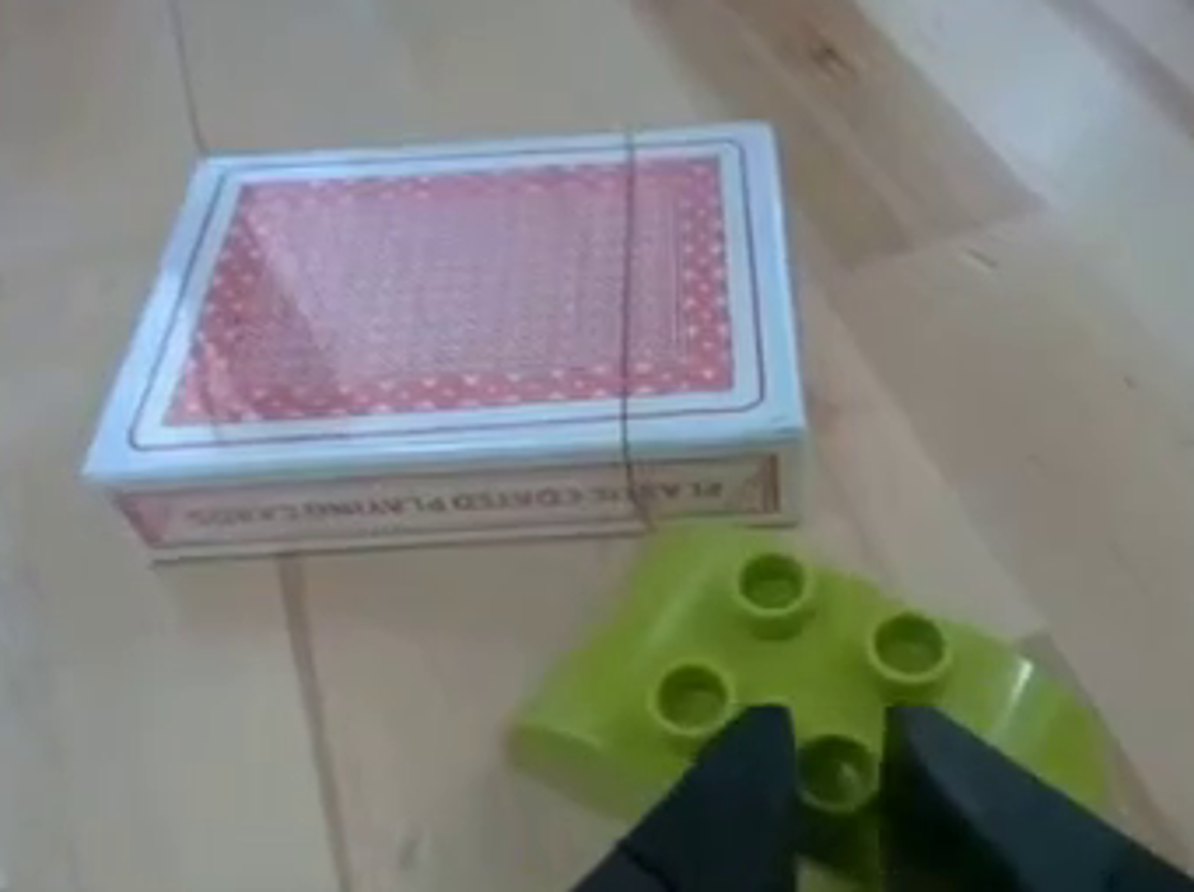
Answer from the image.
Suppose the pink-backed card pack and the small lime green brick at <744, 627> swapped positions. From the camera's view, which side of the small lime green brick at <744, 627> would the pink-backed card pack sit on, left or right?
Right
For an arm entering from the right edge of the camera's view, which of the small lime green brick at <744, 627> or the pink-backed card pack is first in line?
The small lime green brick
Suppose the wrist-camera picture is spun 180 degrees. Of the pink-backed card pack or the small lime green brick at <744, 627>, which ends up closer to the image's bottom?
The pink-backed card pack
